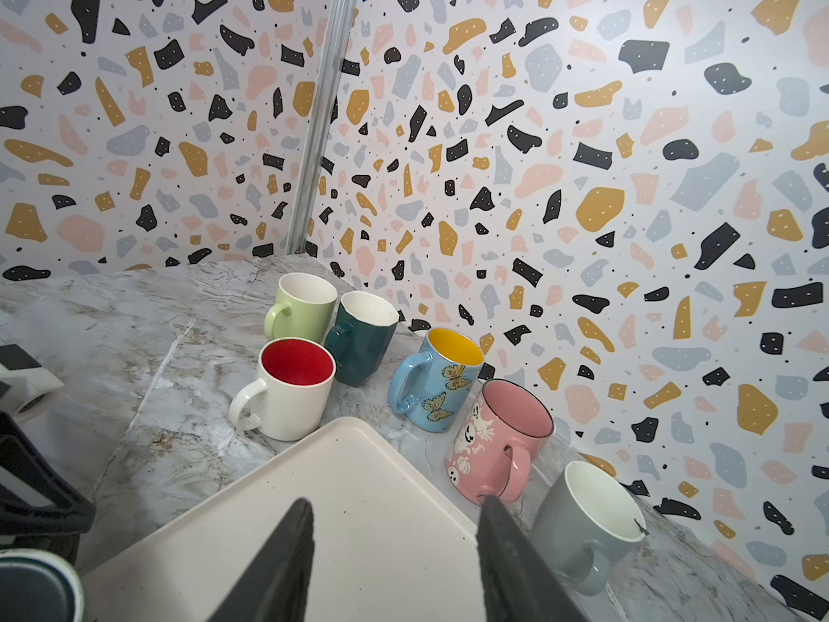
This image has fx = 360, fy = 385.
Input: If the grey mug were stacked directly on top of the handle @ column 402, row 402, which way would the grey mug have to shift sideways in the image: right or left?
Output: left
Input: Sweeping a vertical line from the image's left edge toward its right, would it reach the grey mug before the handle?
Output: no
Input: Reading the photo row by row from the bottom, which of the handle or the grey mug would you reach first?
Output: the grey mug
